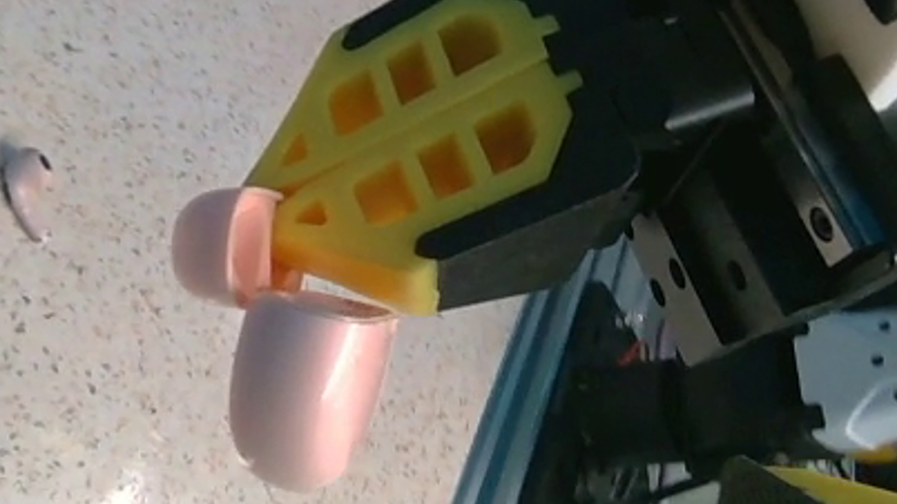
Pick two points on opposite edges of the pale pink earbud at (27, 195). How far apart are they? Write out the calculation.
Actual size: about 3.0 cm
Endpoints: (27, 148), (27, 235)
Apparent size = 235 - 148 = 87 px
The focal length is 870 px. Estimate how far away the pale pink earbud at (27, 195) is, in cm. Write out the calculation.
Depth = focal length * actual size / apparent size = 870 * 3.0 / 87 = 30.0 cm
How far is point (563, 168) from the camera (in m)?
0.141
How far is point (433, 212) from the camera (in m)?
0.149
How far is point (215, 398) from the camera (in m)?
0.348
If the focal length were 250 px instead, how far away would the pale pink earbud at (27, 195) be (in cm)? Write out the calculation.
Depth = focal length * actual size / apparent size = 250 * 3.0 / 87 = 8.6 cm
